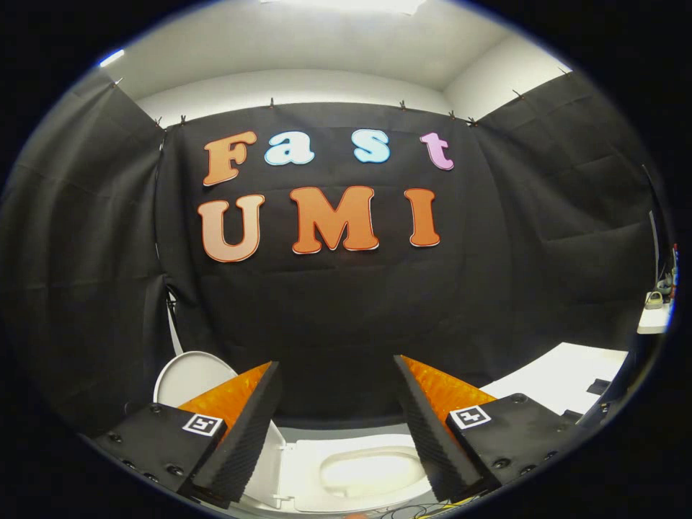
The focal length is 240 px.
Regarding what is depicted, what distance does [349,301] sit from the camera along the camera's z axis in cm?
105.7

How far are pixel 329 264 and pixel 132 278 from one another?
0.918 m

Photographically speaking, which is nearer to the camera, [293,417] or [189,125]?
[189,125]

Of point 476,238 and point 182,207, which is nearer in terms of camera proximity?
point 182,207

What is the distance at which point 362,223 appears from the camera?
1.058 meters

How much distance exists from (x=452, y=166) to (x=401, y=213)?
20.82 inches

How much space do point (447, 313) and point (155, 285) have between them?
1.479 meters

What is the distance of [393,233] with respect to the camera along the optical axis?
1.084 metres

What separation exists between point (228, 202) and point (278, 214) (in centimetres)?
25.8

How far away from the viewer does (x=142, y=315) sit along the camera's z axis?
74.8 centimetres

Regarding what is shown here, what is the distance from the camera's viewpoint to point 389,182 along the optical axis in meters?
1.095

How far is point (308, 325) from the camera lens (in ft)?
3.439

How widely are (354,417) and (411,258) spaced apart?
1.117 meters

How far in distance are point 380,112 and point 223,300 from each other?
1472 mm

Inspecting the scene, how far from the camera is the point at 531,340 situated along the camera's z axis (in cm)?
109.2

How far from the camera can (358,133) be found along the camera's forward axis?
108.4 cm

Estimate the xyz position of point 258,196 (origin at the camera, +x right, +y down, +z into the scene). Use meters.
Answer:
(-0.395, -0.334, 0.990)

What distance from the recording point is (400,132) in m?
1.142

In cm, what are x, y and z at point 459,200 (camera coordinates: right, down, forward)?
(62.9, -37.7, 116.9)

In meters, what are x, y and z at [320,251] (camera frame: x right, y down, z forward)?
(-0.112, -0.039, 1.036)
